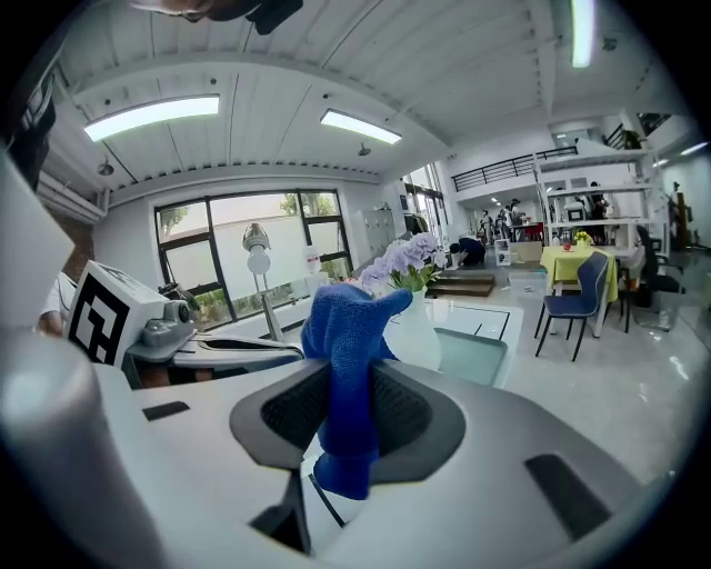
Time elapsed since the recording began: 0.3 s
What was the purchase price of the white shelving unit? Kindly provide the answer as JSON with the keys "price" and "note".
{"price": null, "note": "The price cannot be determined from the photo."}

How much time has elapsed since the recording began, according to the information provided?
The elapsed time is 0.3 seconds.

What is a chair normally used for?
Sitting on.

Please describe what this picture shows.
The picture is a wide-angle view from a gripper holding a piece of blue fabric in a bright, spacious room with windows, furniture and shelving.

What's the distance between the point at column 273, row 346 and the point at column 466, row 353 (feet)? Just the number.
1.5

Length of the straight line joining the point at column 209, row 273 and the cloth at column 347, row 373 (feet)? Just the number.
10.7

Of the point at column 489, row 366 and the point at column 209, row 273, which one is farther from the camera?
point at column 209, row 273

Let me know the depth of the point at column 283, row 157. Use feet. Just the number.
7.5

